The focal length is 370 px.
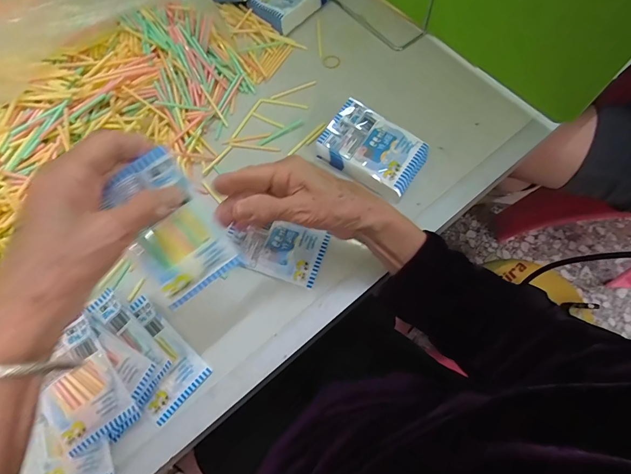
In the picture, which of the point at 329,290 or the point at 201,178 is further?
the point at 201,178

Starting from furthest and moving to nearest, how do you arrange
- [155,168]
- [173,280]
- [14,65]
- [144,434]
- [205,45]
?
[205,45] → [14,65] → [144,434] → [173,280] → [155,168]

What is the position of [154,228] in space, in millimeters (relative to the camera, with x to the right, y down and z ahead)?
(-112, -6, 261)

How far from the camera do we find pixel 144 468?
1.060ft

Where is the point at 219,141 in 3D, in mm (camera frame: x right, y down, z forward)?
(-112, -113, 435)

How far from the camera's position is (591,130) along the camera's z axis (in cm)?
50.7

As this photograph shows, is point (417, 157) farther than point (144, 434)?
Yes

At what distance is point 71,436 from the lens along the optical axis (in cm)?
31.2

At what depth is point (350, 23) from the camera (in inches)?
19.40

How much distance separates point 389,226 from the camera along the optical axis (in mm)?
308

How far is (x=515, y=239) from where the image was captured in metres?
0.91

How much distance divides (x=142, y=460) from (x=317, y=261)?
23.2 cm

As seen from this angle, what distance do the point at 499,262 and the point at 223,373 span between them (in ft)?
1.96

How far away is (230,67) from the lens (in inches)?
18.06

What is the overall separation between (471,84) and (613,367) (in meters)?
0.34

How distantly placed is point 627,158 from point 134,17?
69.0cm

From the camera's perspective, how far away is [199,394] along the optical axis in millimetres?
342

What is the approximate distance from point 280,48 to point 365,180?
224mm

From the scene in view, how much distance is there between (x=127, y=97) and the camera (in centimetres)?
41.8

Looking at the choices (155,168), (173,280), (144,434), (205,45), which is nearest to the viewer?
(155,168)

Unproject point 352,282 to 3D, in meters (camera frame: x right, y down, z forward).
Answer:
(0.037, 0.045, 0.369)

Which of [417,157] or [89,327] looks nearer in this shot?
[89,327]

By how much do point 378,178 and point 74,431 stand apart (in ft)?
1.17
